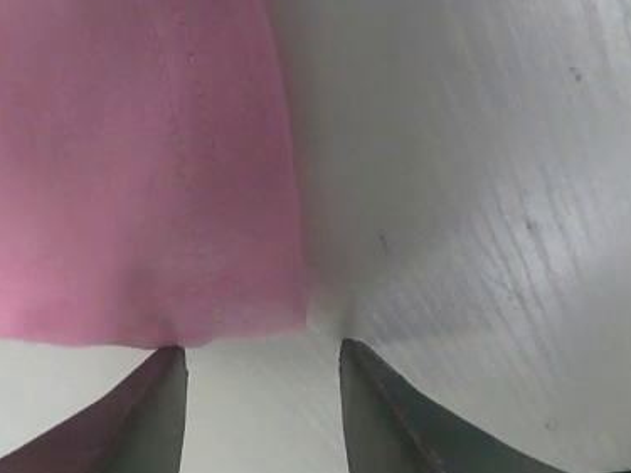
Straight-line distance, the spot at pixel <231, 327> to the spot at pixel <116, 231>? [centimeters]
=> About 4 cm.
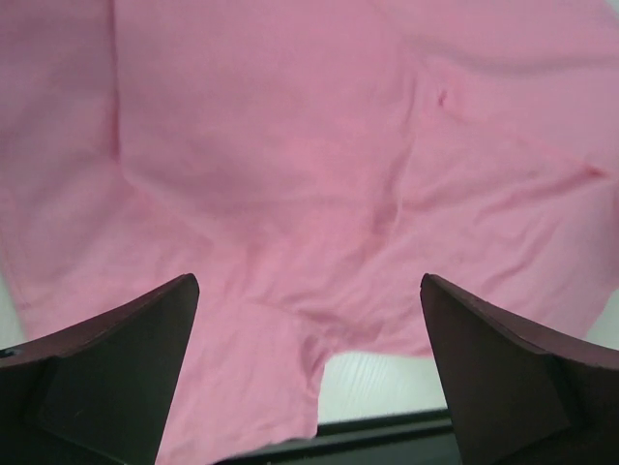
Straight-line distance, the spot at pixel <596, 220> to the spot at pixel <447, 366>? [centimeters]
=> About 38 cm.
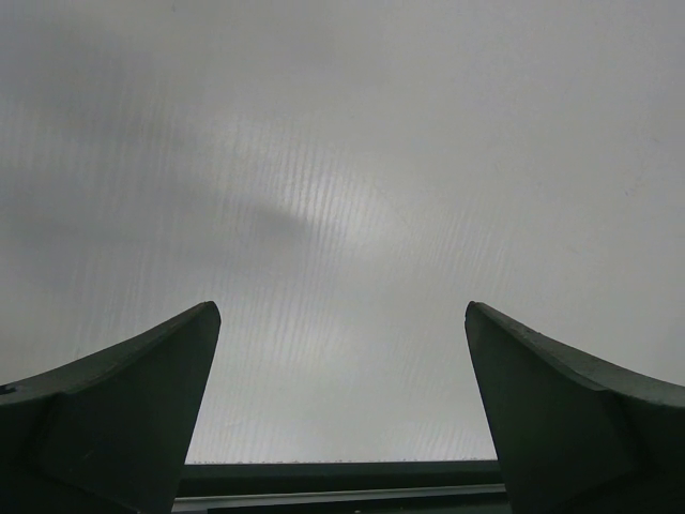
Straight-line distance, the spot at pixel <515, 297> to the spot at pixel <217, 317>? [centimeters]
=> About 21 cm.
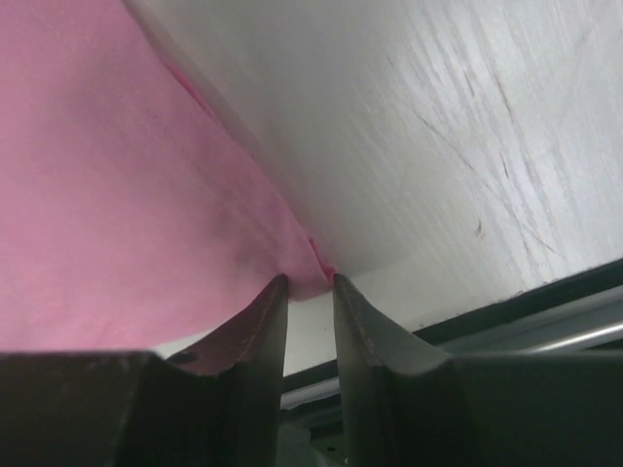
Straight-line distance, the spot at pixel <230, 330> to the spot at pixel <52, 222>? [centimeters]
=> About 10 cm.
